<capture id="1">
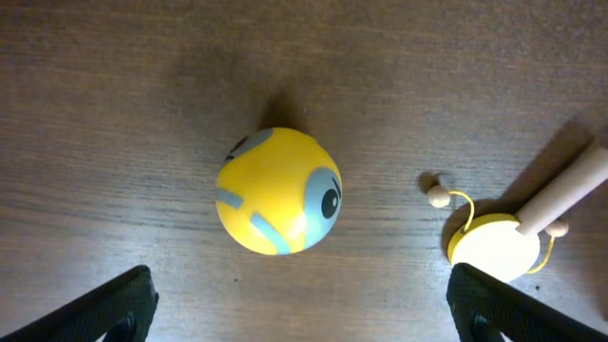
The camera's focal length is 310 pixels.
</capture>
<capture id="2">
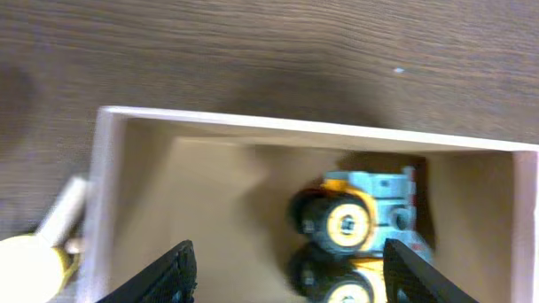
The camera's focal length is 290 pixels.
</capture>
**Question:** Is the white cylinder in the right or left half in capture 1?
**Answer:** right

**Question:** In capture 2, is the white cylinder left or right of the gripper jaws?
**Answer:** left

